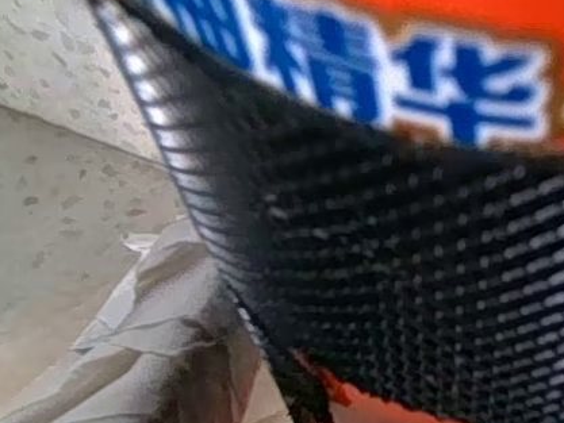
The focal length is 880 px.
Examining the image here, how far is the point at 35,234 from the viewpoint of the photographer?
0.21 metres

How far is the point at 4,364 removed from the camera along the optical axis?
0.542ft

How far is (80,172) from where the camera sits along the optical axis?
22.2 centimetres

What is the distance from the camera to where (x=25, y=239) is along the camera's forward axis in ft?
0.69

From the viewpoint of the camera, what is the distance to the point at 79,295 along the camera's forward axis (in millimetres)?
198

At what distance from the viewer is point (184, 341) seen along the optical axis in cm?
10.0
